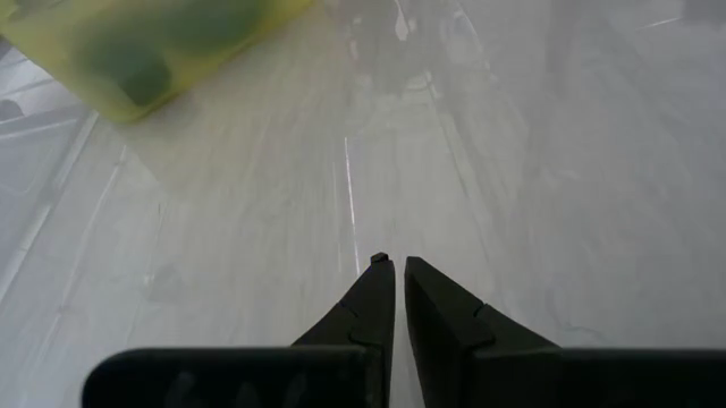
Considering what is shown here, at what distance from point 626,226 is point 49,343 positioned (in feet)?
0.703

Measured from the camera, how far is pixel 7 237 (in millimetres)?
181

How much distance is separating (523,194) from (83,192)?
0.696ft

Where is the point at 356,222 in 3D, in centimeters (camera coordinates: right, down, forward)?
(-0.4, 0.6, 14.3)

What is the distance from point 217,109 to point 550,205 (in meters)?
0.176

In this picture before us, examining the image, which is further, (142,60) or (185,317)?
(142,60)

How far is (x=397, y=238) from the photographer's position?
5.33 inches

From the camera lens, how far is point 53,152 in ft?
0.713

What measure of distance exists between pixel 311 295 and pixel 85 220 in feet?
0.421

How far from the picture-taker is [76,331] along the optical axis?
0.141m

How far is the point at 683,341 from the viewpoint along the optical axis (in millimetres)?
99

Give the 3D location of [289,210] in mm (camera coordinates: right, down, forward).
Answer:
(-32, 1, 153)

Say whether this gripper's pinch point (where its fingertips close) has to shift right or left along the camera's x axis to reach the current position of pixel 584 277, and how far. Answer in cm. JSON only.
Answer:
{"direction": "right", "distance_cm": 5.8}

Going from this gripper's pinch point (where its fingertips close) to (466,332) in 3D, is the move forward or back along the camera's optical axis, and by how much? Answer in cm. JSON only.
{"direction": "back", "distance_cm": 4.7}

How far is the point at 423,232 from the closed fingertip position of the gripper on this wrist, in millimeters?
29

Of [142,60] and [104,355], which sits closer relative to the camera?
[104,355]

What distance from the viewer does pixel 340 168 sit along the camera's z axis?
0.161 m

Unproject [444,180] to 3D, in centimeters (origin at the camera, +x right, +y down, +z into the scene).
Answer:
(3.1, -1.1, 14.6)

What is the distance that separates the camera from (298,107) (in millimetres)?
192

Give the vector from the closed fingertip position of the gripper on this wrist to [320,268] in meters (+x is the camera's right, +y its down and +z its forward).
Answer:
(-0.027, 0.003, 0.025)

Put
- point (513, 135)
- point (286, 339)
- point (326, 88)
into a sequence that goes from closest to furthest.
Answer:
1. point (286, 339)
2. point (513, 135)
3. point (326, 88)

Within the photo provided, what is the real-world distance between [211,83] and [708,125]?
24.3 cm

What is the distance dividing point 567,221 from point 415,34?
0.451 feet

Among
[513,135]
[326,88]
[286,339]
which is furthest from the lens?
[326,88]

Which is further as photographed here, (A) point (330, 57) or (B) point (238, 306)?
(A) point (330, 57)

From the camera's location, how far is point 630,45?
0.549 feet

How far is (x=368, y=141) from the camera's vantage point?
0.548 ft
